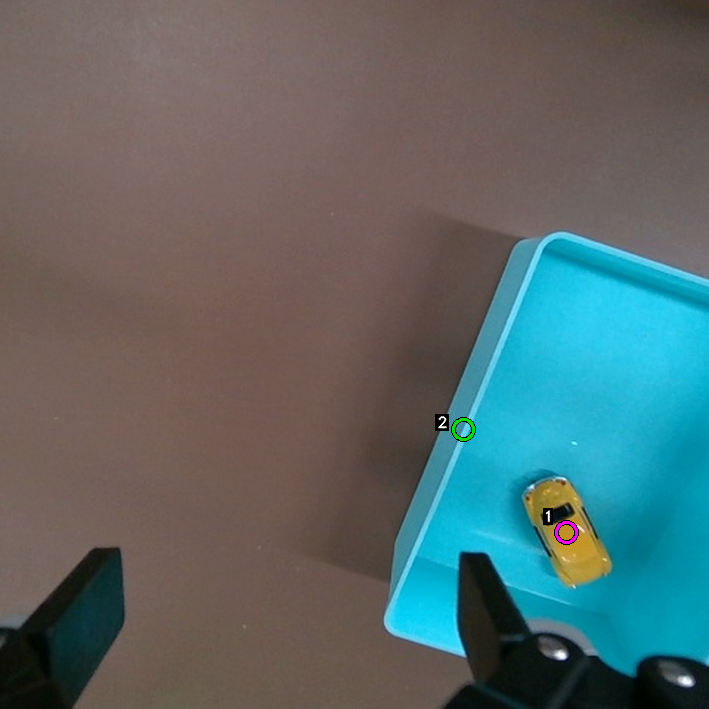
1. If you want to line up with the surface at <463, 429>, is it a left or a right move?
I'm going with right.
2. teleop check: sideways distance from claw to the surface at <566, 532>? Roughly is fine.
21 centimeters right or so.
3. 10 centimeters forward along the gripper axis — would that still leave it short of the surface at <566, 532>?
yep
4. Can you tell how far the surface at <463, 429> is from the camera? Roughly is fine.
It's roughly 39 centimeters from the lens.
